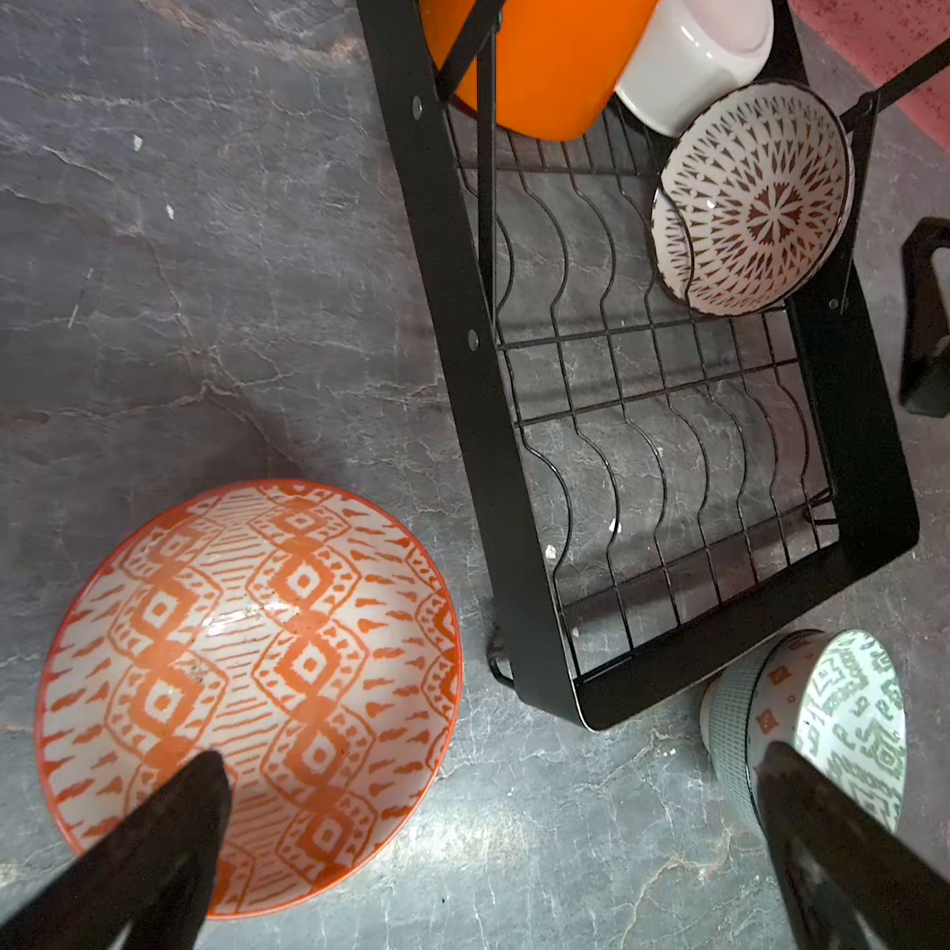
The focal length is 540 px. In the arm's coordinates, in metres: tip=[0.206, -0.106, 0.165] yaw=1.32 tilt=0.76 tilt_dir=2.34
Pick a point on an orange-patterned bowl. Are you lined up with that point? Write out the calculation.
Orange-patterned bowl: pixel (259, 635)
Where the gripper would land if it went straight down: (338, 664)
Error right in the image ≈ -0.029 m
Error up in the image ≈ 0.012 m
Image right, in the arm's axes = (cos(yaw), sin(yaw)) = (cos(1.32), sin(1.32)) = (0.248, 0.969)
Image up, in the arm's axes = (-sin(yaw), cos(yaw)) = (-0.969, 0.248)
Move = error right * image right + error up * image up = -0.029 * (0.248, 0.969) + 0.012 * (-0.969, 0.248) = (-0.019, -0.025) m
New position = tip + move = (0.206, -0.106) + (-0.019, -0.025) = (0.187, -0.131) m
Distance to move = sqrt((-0.019)^2 + (-0.025)^2) = 0.031 m
Lined up (within 0.02 m)? 0.031 >= 0.02, so no
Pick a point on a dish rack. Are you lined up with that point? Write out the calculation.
Dish rack: pixel (686, 463)
Where the gripper would land if it went straight down: (338, 664)
Error right in the image ≈ 0.224 m
Error up in the image ≈ 0.097 m
Image right, in the arm's axes = (cos(yaw), sin(yaw)) = (cos(1.32), sin(1.32)) = (0.248, 0.969)
Image up, in the arm's axes = (-sin(yaw), cos(yaw)) = (-0.969, 0.248)
Move = error right * image right + error up * image up = 0.224 * (0.248, 0.969) + 0.097 * (-0.969, 0.248) = (-0.038, 0.241) m
New position = tip + move = (0.206, -0.106) + (-0.038, 0.241) = (0.168, 0.135) m
Distance to move = sqrt((-0.038)^2 + 0.241^2) = 0.244 m
Lined up (within 0.02 m)? 0.244 >= 0.02, so no
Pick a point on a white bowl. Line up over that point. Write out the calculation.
White bowl: pixel (708, 41)
Where the gripper would land if it went straight down: (338, 664)
Error right in the image ≈ 0.175 m
Error up in the image ≈ 0.299 m
Image right, in the arm's axes = (cos(yaw), sin(yaw)) = (cos(1.32), sin(1.32)) = (0.248, 0.969)
Image up, in the arm's axes = (-sin(yaw), cos(yaw)) = (-0.969, 0.248)
Move = error right * image right + error up * image up = 0.175 * (0.248, 0.969) + 0.299 * (-0.969, 0.248) = (-0.246, 0.244) m
New position = tip + move = (0.206, -0.106) + (-0.246, 0.244) = (-0.040, 0.138) m
Distance to move = sqrt((-0.246)^2 + 0.244^2) = 0.346 m
Lined up to begin with (within 0.02 m)? 0.346 >= 0.02, so no
